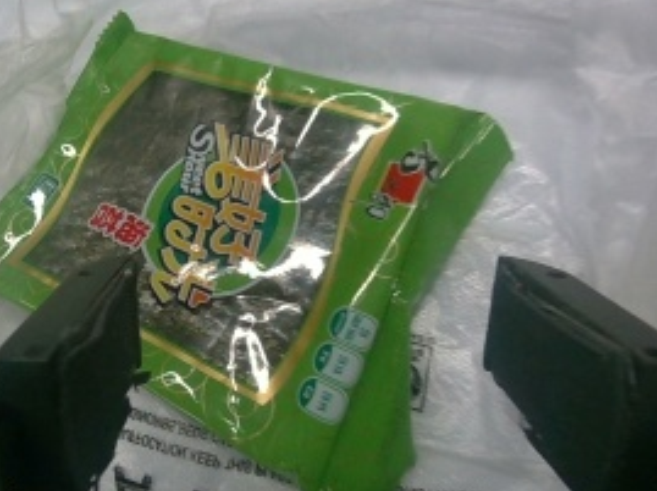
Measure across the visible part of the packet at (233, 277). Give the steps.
Real size ≈ 10.5 cm
Edge pixels: (160, 396), (353, 87)
Size in the image = √((353 - 160)² + (396 - 87)²) = 364 px
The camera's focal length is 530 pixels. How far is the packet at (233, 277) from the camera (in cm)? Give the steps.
Distance from the camera = focal length × real size / size in the image = 530 × 10.5 / 364 = 15.3 cm
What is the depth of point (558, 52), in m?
0.167
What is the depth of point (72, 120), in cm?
18.1
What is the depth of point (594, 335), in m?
0.072
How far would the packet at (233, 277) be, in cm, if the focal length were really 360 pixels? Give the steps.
Distance from the camera = focal length × real size / size in the image = 360 × 10.5 / 364 = 10.4 cm
